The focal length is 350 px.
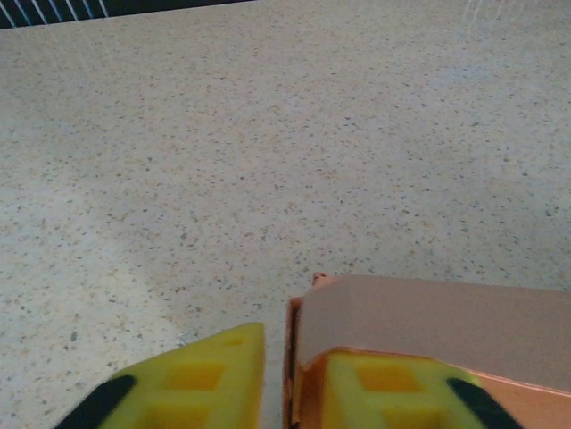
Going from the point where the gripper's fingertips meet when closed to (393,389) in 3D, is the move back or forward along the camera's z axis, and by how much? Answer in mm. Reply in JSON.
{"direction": "back", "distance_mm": 21}

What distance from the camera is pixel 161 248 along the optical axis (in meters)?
0.232

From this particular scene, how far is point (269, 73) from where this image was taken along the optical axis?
34.8cm

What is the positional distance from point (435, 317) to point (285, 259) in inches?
5.58

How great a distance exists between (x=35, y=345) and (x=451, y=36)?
1.529 feet

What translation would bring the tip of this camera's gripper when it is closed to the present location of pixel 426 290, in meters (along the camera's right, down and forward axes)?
(0.038, -0.013, 0.003)

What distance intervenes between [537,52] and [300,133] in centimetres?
27.9

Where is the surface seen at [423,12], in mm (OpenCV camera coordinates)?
(167, -243, 416)

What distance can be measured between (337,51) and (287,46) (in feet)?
0.180

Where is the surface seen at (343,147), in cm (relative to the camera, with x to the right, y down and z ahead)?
(4.7, -5.4, 28.3)

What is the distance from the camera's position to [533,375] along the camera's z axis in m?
0.076

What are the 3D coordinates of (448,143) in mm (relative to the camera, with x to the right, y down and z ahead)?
(133, -58, 283)

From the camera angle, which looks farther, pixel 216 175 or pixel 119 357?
pixel 216 175

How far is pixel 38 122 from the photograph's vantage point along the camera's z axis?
313 millimetres

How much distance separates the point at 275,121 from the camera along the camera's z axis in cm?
30.5

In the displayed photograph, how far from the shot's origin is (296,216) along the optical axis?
0.244 meters

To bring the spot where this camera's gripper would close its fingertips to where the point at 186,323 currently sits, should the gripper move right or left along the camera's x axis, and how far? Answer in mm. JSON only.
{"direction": "left", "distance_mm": 59}

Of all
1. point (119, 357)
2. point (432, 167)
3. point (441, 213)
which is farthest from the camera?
point (432, 167)

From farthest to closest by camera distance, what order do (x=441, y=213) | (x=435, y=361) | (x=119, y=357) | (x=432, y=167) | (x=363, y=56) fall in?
(x=363, y=56), (x=432, y=167), (x=441, y=213), (x=119, y=357), (x=435, y=361)

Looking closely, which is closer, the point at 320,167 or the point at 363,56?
the point at 320,167

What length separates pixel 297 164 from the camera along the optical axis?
0.897 feet

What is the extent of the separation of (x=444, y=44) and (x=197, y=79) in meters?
0.267

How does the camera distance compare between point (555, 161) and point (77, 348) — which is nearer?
point (77, 348)

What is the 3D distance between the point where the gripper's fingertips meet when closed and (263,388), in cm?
10.4

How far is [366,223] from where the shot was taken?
23.8 centimetres

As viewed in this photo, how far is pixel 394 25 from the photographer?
40.0 centimetres

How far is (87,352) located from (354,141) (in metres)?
0.236
